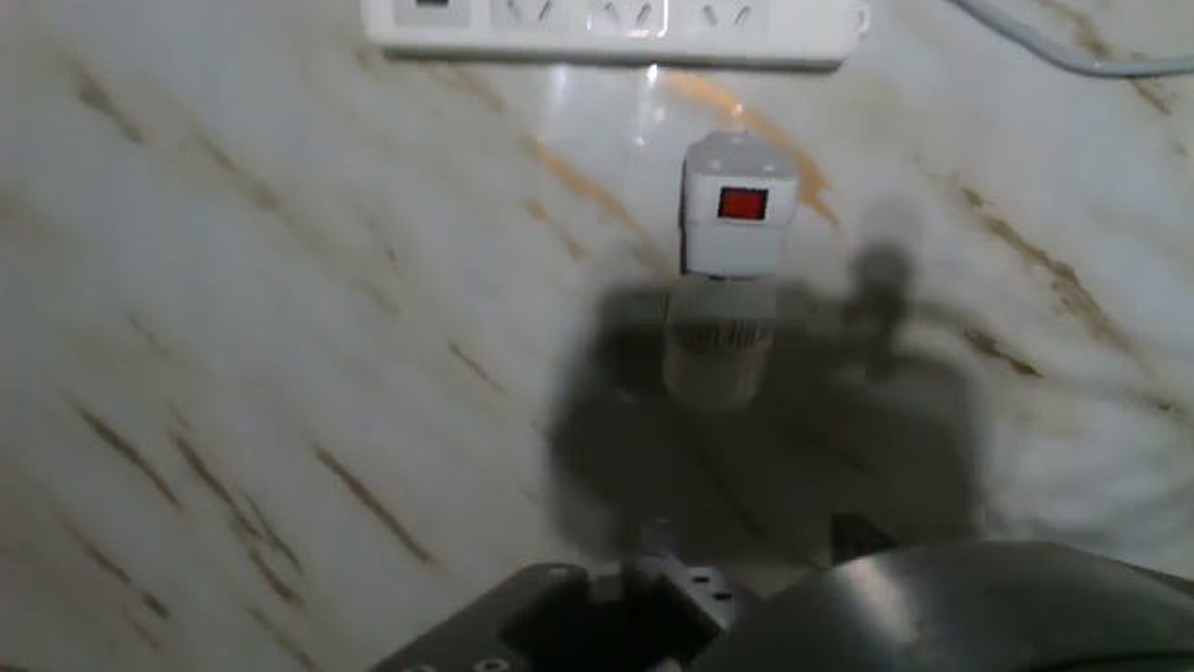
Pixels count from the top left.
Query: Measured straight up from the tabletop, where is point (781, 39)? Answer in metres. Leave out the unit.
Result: 0.030
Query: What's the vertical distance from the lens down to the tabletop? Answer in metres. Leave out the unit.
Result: 0.412
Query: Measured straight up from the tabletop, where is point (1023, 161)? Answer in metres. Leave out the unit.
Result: 0.000
